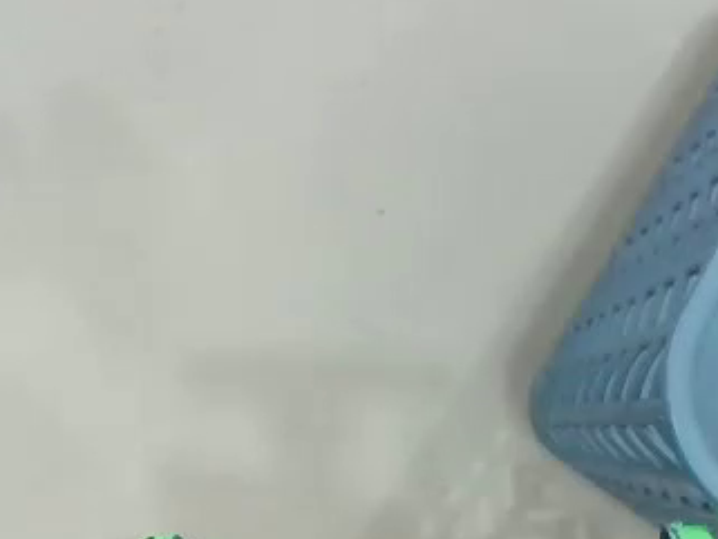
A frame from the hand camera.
Work out how far the spot at (446,287) is from the camera's viewpoint. (Unit: inches) Roughly is fine. 10
Depth to the spot at (497,461), please. (Unit: inches) Roughly is fine. 10
depth of the spot at (587,229)
(Unit: inches) Roughly is fine. 10
Range to the spot at (128,289) in inches? Roughly is fine. 10
What's the distance from my viewpoint to the spot at (531,200) in inches? Roughly is fine. 10
How far off is the spot at (32,48) from whoever took this picture in inches? Roughly is fine. 10
